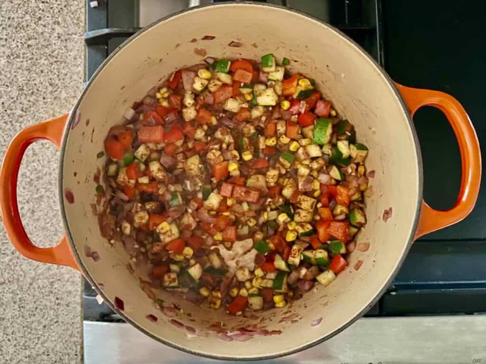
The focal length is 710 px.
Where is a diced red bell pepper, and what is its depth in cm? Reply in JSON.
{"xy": [245, 194], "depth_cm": 58.5}
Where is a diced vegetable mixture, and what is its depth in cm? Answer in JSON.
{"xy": [236, 186], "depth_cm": 58.5}
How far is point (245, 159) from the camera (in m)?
0.590
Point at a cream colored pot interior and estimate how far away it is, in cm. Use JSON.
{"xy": [334, 84], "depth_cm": 56.5}
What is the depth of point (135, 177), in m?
0.582
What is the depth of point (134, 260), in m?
0.573
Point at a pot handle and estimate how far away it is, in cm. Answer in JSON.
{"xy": [465, 150], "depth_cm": 48.5}
